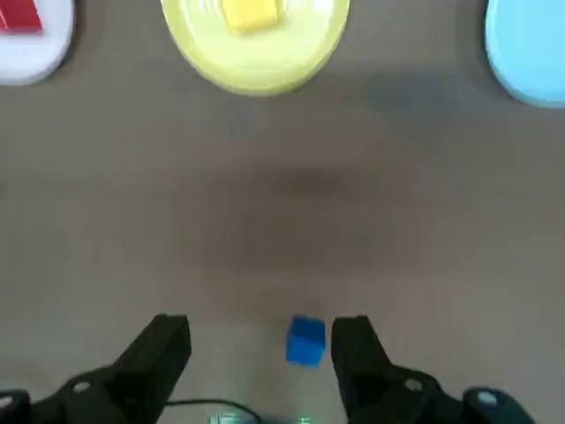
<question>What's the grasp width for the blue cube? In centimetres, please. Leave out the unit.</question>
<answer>6</answer>
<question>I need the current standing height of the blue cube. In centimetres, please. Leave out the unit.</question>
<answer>5</answer>
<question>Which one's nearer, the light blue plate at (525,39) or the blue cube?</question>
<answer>light blue plate</answer>
